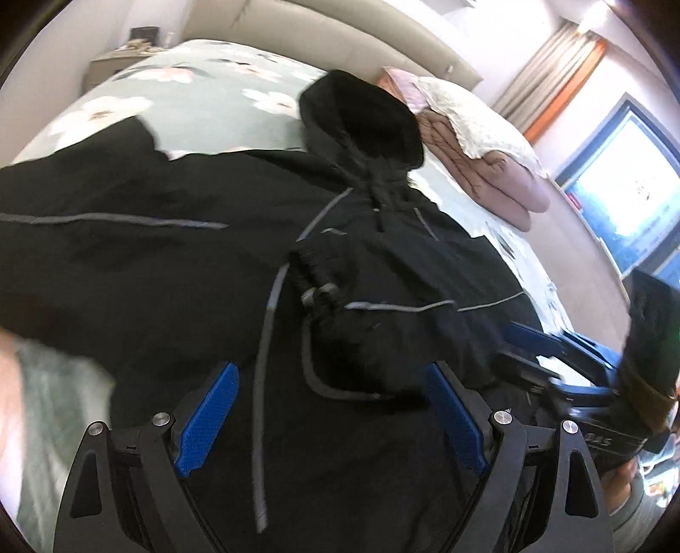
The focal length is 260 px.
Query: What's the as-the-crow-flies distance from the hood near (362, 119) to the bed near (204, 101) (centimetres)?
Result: 29.0
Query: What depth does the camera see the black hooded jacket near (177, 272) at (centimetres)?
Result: 14.4
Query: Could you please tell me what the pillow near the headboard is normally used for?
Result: Resting the head while sleeping
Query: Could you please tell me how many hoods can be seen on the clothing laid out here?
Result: One hood
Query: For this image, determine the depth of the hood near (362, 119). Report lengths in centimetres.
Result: 39.4
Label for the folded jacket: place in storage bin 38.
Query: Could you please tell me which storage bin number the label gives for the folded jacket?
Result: The label says the folded jacket goes in storage bin 38.
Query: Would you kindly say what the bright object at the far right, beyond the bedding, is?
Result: It is a window with a dark frame.
